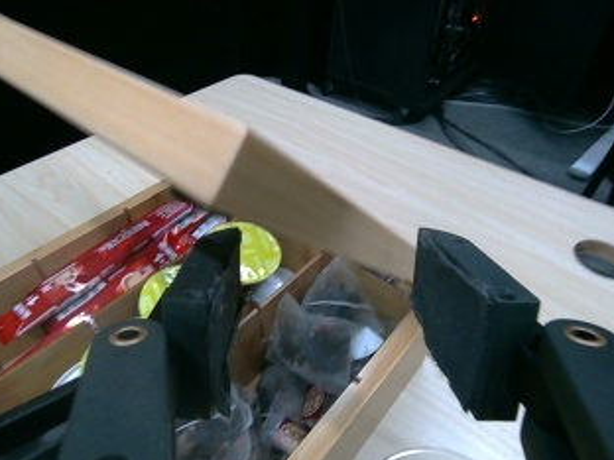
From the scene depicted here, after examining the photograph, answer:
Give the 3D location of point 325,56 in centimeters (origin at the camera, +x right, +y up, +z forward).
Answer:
(7.7, 73.7, 181.3)

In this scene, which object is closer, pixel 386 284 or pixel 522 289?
pixel 522 289

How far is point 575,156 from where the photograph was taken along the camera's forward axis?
1.717 m

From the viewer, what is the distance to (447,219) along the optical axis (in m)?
0.428

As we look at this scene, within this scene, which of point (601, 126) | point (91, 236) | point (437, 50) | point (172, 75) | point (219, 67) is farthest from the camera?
point (601, 126)

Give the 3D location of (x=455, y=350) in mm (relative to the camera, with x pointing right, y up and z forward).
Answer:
(27, -22, 80)

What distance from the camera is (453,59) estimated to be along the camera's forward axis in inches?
77.25

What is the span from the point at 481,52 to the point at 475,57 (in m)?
0.069

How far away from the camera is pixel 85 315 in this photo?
249mm

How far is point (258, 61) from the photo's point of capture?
1.763 meters

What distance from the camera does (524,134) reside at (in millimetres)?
1840

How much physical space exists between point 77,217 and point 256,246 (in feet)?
0.773

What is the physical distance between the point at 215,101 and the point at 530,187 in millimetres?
423

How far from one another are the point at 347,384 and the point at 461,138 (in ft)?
5.761

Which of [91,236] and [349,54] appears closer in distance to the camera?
[91,236]

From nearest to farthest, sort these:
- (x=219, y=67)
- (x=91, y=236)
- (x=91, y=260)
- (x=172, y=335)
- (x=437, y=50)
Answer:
(x=172, y=335) < (x=91, y=260) < (x=91, y=236) < (x=219, y=67) < (x=437, y=50)

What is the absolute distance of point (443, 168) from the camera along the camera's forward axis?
49.5cm

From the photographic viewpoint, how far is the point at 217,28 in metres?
1.419

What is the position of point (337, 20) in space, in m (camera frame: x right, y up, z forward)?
(0.120, 0.836, 1.707)

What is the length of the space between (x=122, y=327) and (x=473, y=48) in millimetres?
2257

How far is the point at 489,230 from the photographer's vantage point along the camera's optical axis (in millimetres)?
416

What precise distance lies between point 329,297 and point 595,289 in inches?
9.83

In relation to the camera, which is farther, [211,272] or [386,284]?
[386,284]
